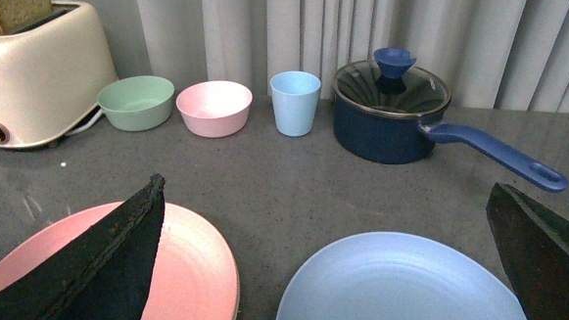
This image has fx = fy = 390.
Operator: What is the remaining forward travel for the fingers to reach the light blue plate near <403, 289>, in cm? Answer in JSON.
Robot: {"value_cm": 16.0}
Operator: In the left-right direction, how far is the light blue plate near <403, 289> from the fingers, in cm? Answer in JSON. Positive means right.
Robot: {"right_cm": 10.0}
